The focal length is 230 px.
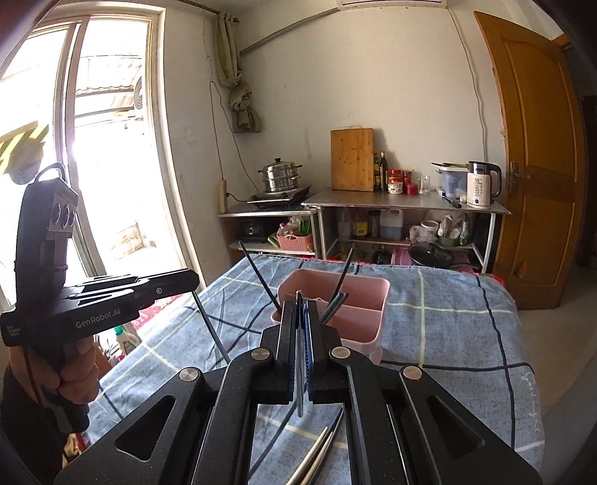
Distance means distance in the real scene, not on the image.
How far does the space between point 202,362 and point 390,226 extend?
1.387 m

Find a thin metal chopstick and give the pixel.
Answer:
(211, 328)

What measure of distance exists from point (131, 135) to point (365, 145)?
10.567 ft

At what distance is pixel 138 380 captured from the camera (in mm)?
306

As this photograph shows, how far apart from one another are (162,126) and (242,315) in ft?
4.309

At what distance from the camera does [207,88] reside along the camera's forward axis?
124.1 centimetres

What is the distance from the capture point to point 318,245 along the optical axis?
4.514 feet

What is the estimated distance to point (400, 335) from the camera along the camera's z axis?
356 mm

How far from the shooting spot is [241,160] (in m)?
1.679

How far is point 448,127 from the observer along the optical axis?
110.2 centimetres

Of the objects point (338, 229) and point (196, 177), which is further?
point (338, 229)

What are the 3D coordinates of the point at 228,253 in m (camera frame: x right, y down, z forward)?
(-0.515, 0.019, 1.690)

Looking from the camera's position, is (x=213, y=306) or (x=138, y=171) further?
(x=138, y=171)

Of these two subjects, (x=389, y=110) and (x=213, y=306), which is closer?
(x=213, y=306)

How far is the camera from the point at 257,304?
20.08 inches

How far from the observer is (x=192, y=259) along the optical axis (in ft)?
4.819

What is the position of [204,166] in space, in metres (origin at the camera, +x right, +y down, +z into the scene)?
(-0.619, -0.564, 1.382)

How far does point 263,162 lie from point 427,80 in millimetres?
1420
